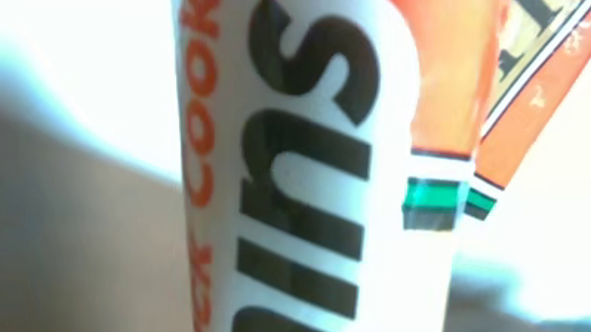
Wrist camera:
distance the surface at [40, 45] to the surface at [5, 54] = 1.4 inches
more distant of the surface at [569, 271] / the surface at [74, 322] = The surface at [569, 271]
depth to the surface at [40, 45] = 17.0 inches
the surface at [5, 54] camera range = 17.3 inches
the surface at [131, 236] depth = 17.9 inches
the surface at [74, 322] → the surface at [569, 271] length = 25.7 inches
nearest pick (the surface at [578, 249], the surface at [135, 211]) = The surface at [135, 211]
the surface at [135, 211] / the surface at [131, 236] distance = 1.1 inches
